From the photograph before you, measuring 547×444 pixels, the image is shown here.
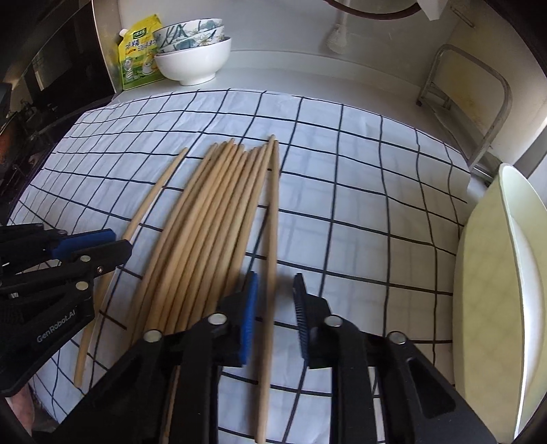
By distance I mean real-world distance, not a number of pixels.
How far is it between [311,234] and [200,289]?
0.267 ft

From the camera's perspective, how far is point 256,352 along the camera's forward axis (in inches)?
4.17

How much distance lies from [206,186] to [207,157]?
3.8 cm

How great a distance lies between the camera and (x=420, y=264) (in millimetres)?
132

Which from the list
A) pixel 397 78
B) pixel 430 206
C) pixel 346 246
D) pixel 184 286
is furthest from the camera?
pixel 397 78

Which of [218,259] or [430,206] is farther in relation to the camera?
[430,206]

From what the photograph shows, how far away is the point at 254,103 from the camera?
20.7 centimetres

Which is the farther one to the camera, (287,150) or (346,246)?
(287,150)

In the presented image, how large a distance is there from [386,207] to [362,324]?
97 millimetres

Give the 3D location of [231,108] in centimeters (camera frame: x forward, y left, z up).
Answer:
(21.1, 5.0, 14.6)

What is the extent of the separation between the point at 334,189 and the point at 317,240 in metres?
0.05

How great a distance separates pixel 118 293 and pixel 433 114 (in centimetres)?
48.7

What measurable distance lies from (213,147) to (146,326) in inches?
6.30

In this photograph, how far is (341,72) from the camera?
29.9 centimetres

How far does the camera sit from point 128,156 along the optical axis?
0.18 metres

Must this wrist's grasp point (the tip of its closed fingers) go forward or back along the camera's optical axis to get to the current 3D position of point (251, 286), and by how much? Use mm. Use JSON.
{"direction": "back", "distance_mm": 24}

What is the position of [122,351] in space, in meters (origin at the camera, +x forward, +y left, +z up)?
(0.095, 0.101, -0.079)

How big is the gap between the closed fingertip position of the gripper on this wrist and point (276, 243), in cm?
3.1

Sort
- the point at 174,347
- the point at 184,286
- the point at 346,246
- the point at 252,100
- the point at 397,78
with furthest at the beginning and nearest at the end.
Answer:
the point at 397,78, the point at 252,100, the point at 346,246, the point at 184,286, the point at 174,347

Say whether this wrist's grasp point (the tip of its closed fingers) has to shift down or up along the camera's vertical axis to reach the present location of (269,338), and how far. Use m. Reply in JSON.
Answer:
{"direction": "down", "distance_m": 0.024}

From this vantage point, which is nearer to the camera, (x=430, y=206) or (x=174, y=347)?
(x=174, y=347)

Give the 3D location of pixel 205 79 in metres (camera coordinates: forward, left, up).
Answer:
(0.275, 0.118, 0.264)

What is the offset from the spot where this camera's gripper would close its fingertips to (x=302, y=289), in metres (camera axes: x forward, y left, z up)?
(-0.027, -0.013, 0.008)

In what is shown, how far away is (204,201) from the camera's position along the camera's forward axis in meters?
0.15

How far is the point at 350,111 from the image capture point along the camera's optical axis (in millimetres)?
193

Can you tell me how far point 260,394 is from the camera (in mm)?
93

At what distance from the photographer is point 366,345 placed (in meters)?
0.07
